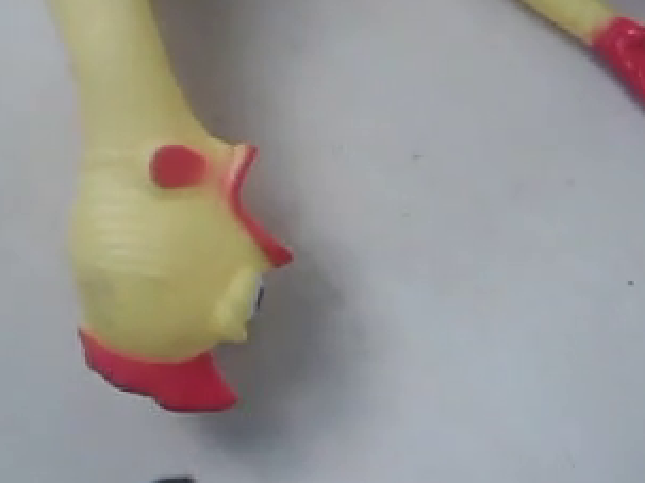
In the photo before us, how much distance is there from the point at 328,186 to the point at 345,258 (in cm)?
2.3

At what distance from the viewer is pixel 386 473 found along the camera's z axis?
32.5cm

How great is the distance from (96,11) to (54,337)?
102 mm

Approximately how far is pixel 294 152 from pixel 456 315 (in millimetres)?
72

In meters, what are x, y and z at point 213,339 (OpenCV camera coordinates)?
(-0.029, 0.027, 0.287)

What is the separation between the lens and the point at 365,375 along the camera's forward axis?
0.327 metres

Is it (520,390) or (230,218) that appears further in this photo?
(520,390)

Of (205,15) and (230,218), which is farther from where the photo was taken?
(205,15)

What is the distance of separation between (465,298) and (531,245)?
27 mm

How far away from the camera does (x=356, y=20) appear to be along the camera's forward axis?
333mm

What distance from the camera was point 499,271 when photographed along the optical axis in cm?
32.9

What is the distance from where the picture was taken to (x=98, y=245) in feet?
0.909

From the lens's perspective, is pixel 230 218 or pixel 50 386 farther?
pixel 50 386

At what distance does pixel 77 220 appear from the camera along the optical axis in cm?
28.2

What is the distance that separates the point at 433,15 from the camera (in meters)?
0.333

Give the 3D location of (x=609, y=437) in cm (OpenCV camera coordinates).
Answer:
(9.1, 6.3, 32.6)

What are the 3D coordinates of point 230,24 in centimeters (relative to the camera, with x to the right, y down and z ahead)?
(-2.8, -6.7, 33.3)

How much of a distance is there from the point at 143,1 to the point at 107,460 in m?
0.136

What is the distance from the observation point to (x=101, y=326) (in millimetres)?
284

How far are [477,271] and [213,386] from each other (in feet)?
0.298

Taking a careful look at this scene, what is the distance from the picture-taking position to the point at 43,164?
330 millimetres
